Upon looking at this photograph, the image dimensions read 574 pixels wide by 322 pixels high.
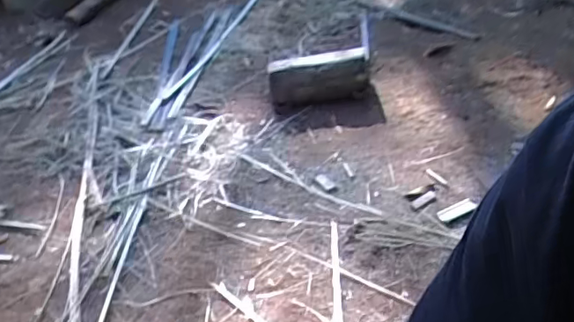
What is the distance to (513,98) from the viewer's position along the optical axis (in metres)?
1.57

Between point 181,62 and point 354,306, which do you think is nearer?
point 354,306

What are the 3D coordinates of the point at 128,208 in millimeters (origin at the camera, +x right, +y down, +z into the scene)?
(-403, 122, 1447)

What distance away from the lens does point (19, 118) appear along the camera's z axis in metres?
2.04

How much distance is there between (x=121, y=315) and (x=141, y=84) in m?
1.17

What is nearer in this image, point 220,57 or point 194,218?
point 194,218

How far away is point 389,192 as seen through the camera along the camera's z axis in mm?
1327

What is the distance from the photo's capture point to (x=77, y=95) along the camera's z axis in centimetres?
211.0

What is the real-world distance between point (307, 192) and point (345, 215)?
14.7cm

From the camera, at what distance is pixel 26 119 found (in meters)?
2.03

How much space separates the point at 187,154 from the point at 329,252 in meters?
0.61

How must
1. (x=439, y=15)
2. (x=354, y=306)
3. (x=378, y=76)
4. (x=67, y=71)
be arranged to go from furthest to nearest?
(x=67, y=71) → (x=439, y=15) → (x=378, y=76) → (x=354, y=306)

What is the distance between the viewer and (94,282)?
122.7cm

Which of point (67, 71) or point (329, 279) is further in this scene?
point (67, 71)

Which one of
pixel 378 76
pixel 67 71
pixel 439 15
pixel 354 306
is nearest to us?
pixel 354 306

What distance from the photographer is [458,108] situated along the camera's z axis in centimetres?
158.1

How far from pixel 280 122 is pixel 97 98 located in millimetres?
730

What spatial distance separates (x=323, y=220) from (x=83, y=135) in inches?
36.55

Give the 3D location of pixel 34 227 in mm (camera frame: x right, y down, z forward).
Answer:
(-635, 167, 1427)

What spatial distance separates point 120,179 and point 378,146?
71.9 cm

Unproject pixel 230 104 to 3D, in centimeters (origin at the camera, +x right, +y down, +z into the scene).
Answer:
(-18.5, -18.5, 185.1)

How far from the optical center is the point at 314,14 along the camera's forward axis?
2324 mm

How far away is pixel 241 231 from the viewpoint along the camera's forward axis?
131.9 cm
